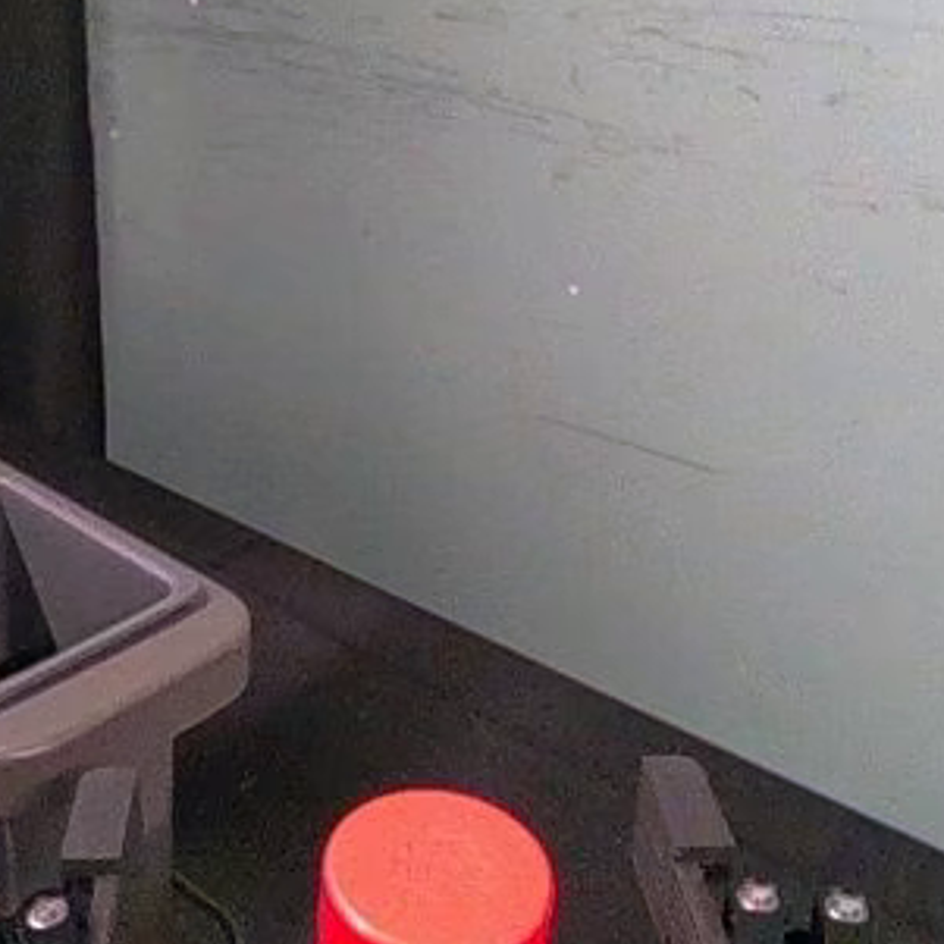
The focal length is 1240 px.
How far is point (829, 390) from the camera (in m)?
0.674
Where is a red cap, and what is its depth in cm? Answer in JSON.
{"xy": [434, 923], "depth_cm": 14.2}
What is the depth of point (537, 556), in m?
0.832
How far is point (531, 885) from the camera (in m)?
0.148
